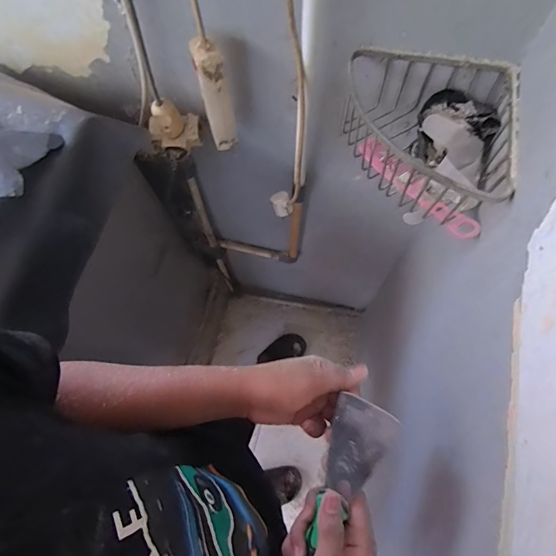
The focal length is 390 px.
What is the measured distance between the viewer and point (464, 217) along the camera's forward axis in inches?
19.29

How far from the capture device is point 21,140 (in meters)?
0.546

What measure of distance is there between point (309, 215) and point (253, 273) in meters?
0.458

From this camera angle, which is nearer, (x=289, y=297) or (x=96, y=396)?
(x=96, y=396)

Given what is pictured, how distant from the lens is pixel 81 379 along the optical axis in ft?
1.336

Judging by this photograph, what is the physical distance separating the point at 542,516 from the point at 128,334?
0.692 meters

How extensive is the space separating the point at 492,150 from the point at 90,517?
547mm

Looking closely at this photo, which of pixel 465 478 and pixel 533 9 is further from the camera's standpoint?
pixel 533 9

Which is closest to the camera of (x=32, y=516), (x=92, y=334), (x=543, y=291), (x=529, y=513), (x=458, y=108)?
(x=32, y=516)

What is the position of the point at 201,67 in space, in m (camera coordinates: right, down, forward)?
(-0.099, -0.271, 0.503)

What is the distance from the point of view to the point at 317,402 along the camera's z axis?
0.428m

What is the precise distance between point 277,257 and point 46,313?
2.234 ft

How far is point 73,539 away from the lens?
0.658ft

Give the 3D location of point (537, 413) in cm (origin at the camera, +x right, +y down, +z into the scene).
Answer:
(19.4, 10.2, 29.1)

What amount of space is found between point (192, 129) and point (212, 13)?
0.658 ft

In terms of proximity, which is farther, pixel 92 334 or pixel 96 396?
pixel 92 334

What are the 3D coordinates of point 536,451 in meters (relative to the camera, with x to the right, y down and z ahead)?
(0.188, 0.126, 0.283)

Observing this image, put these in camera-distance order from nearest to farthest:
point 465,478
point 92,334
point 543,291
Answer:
point 543,291 → point 465,478 → point 92,334

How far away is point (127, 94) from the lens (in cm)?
67.5

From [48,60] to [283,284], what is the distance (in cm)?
91.3

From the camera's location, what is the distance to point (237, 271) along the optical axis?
1.360 m

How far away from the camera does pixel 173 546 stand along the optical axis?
256mm

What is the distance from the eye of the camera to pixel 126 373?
0.415m
